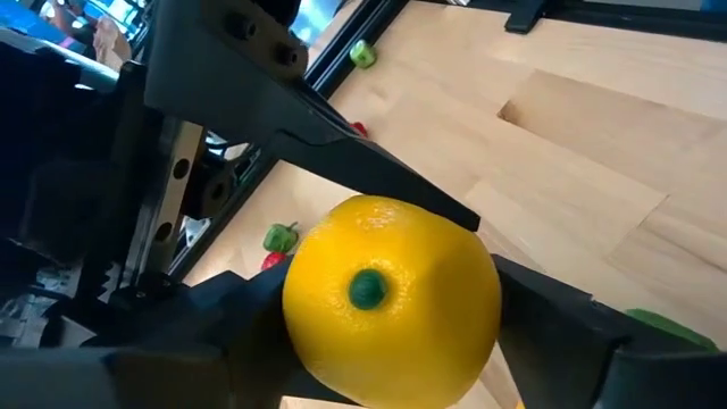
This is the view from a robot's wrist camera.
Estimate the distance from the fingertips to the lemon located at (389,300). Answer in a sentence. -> The straight-line distance between the gripper tips and the lemon located at (389,300) is 0.043 m.
